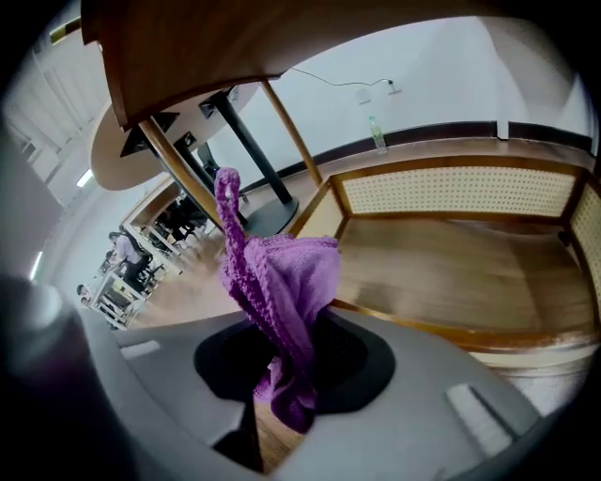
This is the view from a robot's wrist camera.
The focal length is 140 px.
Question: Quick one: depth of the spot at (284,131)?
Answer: Measured from the camera, the spot at (284,131) is 117.9 centimetres away.

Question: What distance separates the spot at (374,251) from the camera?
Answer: The depth of the spot at (374,251) is 29.7 centimetres.

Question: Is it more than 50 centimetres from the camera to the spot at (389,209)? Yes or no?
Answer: No.

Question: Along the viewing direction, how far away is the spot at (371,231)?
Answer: From the viewpoint of this photo, the spot at (371,231) is 33.6 centimetres away.

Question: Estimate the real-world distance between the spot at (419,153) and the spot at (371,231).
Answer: The real-world distance between the spot at (419,153) and the spot at (371,231) is approximately 64.4 centimetres.

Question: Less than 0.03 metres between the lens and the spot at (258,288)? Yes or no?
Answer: No.

